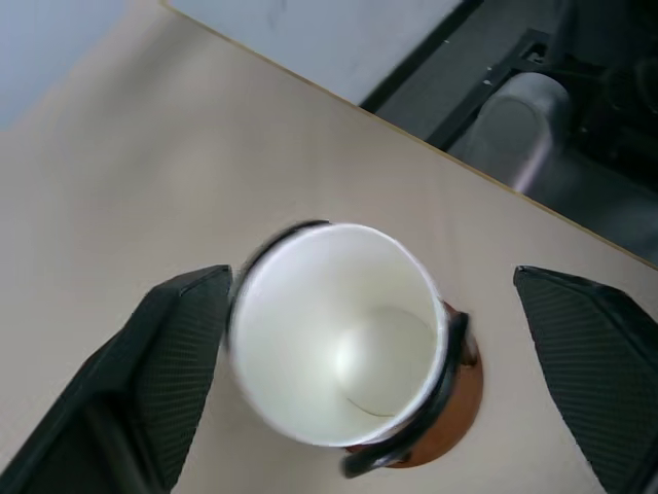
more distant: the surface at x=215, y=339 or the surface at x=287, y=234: the surface at x=287, y=234
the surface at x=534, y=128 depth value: 0.380 metres
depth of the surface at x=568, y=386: 0.081 metres
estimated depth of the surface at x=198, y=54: 0.428 metres
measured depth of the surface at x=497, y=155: 0.399 metres
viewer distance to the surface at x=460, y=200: 0.267 metres
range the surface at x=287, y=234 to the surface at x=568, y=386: 0.110 metres
